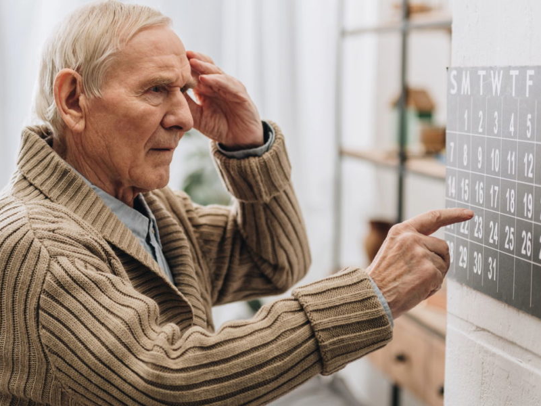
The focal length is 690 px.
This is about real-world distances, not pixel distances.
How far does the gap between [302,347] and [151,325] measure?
208 millimetres

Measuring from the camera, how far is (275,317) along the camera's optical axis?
3.10ft

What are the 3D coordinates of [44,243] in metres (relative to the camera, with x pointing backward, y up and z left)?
(-0.94, -0.06, 0.31)

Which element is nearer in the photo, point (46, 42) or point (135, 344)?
point (135, 344)

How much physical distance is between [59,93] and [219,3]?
1.68 meters

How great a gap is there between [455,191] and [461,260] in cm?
11

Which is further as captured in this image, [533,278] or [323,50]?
[323,50]

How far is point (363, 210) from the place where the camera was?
10.3 feet

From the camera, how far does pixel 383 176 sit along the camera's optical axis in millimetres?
3157

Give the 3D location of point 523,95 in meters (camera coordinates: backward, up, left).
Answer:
(-0.96, 0.15, -0.35)

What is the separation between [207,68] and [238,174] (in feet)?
0.70

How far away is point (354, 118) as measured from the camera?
3.06m

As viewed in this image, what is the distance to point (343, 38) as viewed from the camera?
9.88ft

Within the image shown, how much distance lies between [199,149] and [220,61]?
1.36ft

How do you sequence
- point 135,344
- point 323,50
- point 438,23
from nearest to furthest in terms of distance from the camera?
point 135,344, point 438,23, point 323,50

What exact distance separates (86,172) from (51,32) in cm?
24

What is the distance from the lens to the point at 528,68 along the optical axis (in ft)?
3.11

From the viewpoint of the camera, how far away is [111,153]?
44.0 inches

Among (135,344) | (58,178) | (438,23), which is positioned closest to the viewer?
(135,344)

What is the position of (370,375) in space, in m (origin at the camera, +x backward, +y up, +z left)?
(-3.16, -0.78, -0.46)

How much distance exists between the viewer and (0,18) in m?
2.19

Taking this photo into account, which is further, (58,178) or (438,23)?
(438,23)

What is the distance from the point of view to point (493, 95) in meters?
1.02
